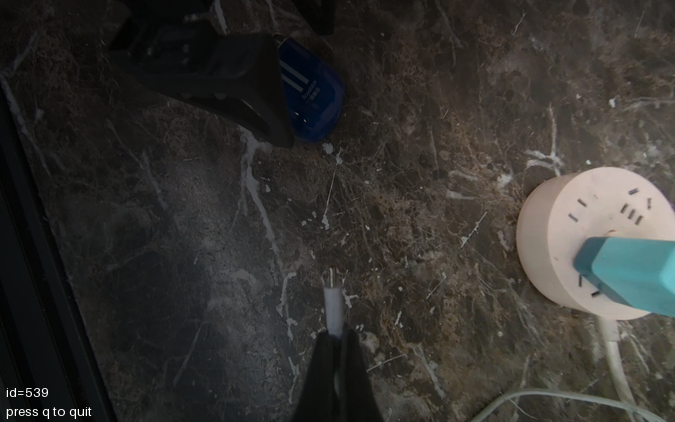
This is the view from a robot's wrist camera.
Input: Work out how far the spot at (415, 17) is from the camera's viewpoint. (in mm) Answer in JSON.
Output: {"estimate_mm": 205}
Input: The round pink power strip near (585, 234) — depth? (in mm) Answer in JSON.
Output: {"estimate_mm": 165}
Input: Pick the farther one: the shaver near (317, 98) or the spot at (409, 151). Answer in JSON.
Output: {"estimate": "spot at (409, 151)"}
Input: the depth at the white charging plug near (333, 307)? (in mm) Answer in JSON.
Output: {"estimate_mm": 87}
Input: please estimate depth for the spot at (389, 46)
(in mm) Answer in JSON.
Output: {"estimate_mm": 202}
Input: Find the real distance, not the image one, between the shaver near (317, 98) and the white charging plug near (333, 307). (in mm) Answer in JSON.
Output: {"estimate_mm": 131}
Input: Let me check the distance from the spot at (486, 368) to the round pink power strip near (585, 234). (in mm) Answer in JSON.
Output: {"estimate_mm": 116}
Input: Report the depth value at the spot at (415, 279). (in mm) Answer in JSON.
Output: {"estimate_mm": 187}
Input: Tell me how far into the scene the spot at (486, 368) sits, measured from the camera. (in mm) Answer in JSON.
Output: {"estimate_mm": 183}
